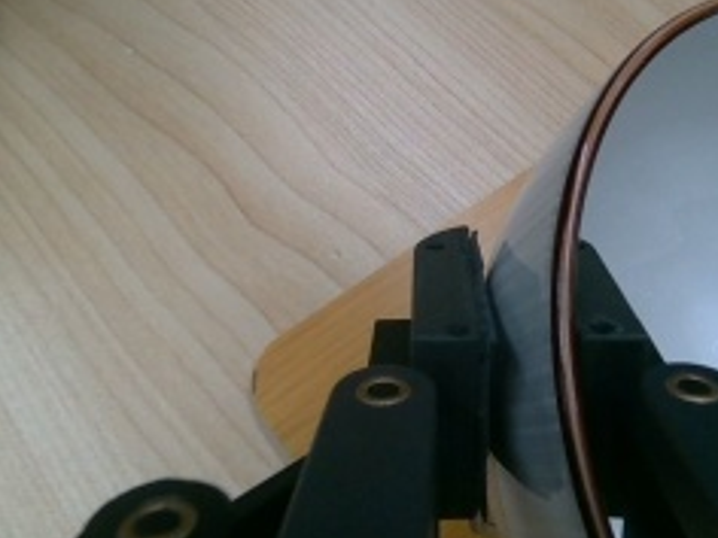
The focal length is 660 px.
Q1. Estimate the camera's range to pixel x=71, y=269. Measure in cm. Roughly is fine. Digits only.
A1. 18

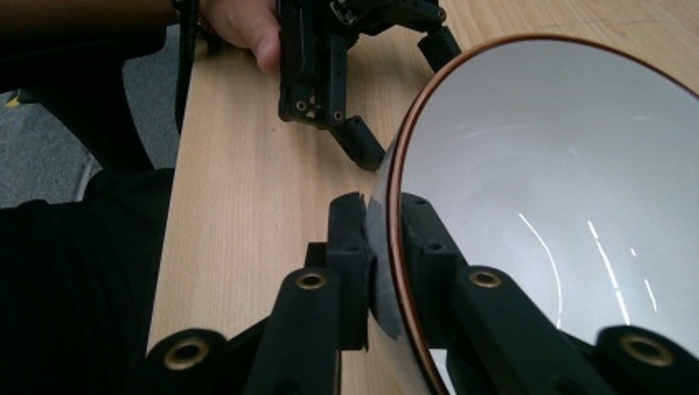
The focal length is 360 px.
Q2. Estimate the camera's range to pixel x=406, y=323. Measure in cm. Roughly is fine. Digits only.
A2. 7

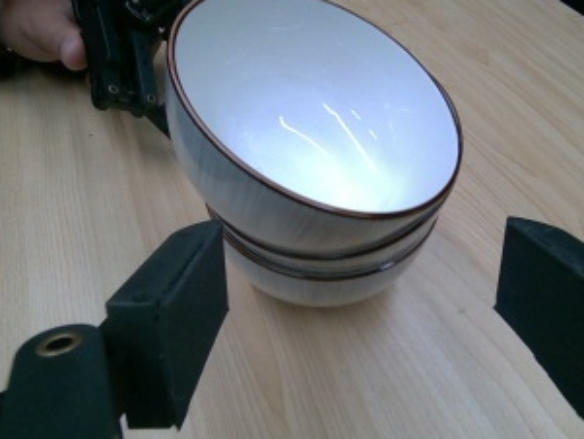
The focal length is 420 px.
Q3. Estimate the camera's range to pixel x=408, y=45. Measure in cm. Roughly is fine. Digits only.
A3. 40

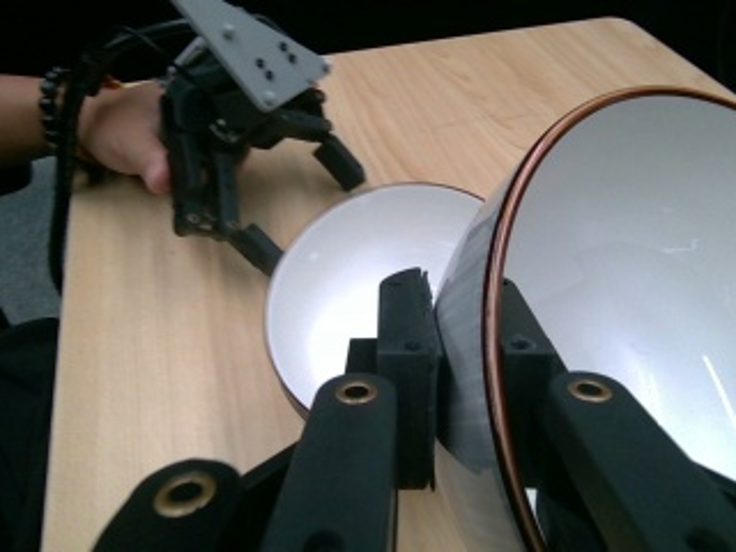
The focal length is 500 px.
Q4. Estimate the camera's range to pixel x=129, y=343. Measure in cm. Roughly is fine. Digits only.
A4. 30

